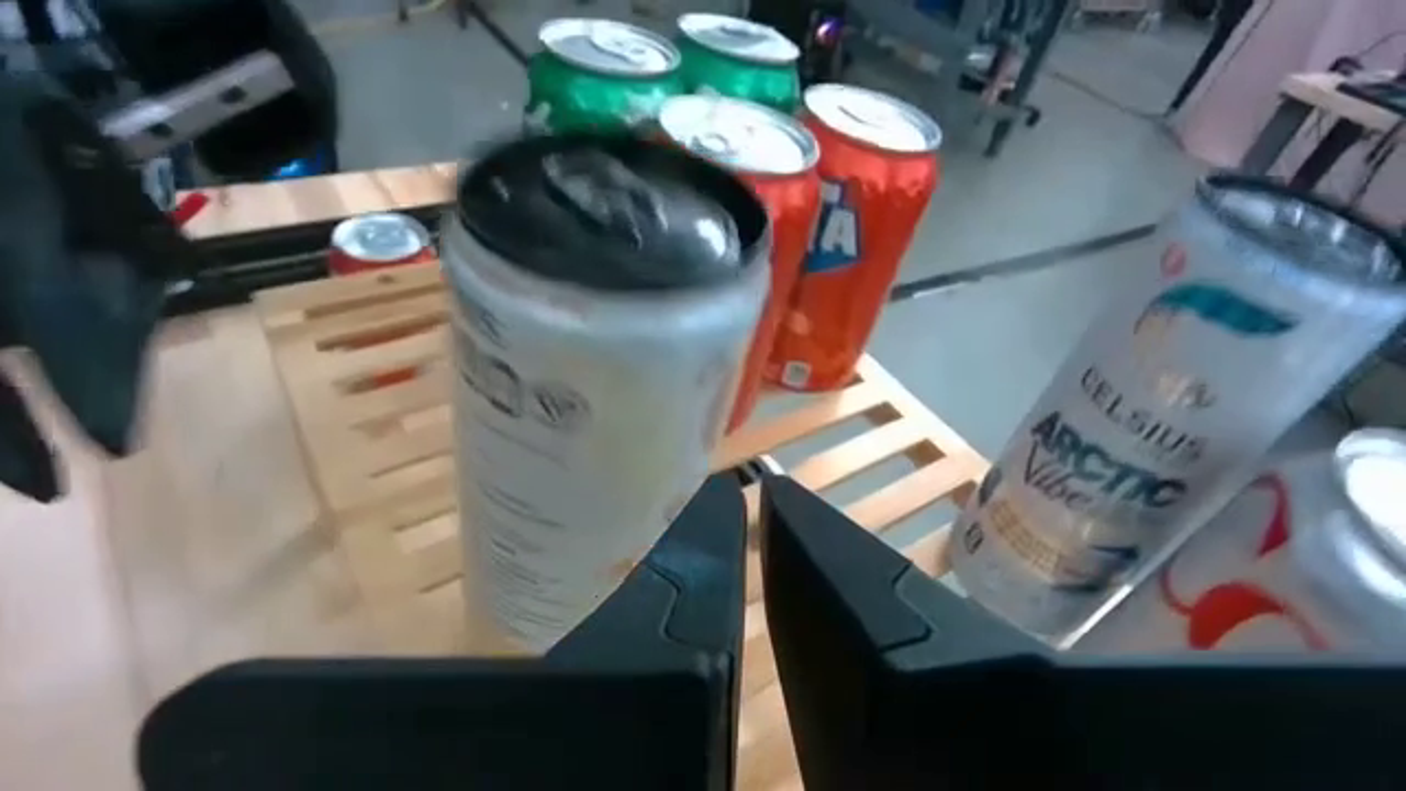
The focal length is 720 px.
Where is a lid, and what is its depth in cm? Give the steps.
Location: (875, 119)
Edges: (807, 92), (938, 143)
Size in pixels = √((938 - 807)² + (143 - 92)²) = 141 px
Physical size ≈ 5.3 cm
Depth = focal length · physical size / size in pixels = 720 · 5.3 / 141 = 27.1 cm
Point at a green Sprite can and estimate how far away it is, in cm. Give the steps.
Location: (603, 69)
Edges: (530, 74), (677, 74)
Size in pixels = 677 - 530 = 147 px
Physical size ≈ 5.5 cm
Depth = focal length · physical size / size in pixels = 720 · 5.5 / 147 = 26.9 cm
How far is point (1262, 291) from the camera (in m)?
0.16
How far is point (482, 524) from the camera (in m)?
0.17
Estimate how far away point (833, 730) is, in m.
0.07
